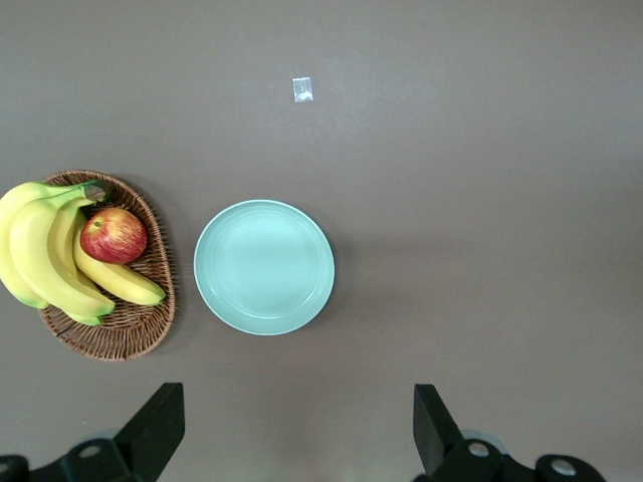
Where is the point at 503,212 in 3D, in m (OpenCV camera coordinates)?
(0.251, -0.046, 0.543)

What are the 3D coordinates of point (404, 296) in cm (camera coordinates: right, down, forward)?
(11.8, 7.6, 57.5)

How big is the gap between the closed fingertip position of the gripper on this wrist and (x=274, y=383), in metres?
0.480

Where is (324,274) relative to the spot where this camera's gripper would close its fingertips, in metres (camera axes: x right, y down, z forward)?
(0.009, -0.021, 0.389)

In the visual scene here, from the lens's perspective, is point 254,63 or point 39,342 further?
point 39,342

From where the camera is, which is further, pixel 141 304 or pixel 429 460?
pixel 141 304

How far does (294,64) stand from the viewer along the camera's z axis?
0.508 meters

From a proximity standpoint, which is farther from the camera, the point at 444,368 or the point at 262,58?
the point at 444,368

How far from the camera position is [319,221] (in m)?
0.554

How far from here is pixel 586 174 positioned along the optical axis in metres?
0.528

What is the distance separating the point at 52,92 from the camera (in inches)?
20.65

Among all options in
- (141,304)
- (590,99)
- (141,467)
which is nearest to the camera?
(141,467)

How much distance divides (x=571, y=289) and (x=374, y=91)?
40.2cm

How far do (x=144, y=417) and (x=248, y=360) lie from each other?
1.655 feet

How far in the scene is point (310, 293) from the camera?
1.852ft

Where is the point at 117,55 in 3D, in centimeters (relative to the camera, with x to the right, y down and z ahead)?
(-27.5, -25.2, 51.1)

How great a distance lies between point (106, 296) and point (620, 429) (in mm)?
821

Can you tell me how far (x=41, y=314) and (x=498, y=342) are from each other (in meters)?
0.679

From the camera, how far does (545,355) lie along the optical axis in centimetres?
58.9

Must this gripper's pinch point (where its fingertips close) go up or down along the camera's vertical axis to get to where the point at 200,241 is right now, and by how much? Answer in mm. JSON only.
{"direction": "up", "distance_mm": 68}

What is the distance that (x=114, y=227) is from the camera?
494 millimetres

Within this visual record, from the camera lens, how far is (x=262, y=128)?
527mm

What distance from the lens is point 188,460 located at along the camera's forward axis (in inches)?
25.65

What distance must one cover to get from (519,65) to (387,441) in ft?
1.926

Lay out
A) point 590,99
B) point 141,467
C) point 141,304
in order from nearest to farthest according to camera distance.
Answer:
point 141,467 < point 590,99 < point 141,304

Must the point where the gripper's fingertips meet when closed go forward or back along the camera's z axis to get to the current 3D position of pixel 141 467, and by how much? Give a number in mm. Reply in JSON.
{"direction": "back", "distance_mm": 49}

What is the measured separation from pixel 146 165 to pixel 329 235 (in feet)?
0.901
